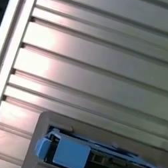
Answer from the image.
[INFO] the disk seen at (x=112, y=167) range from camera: 8.5 in.
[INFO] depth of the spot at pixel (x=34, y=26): 14.9 in.
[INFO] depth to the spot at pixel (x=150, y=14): 15.4 in.
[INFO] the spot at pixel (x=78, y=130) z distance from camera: 14.2 in.
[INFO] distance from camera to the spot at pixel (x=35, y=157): 13.9 in.
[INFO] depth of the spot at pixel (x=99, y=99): 14.8 in.
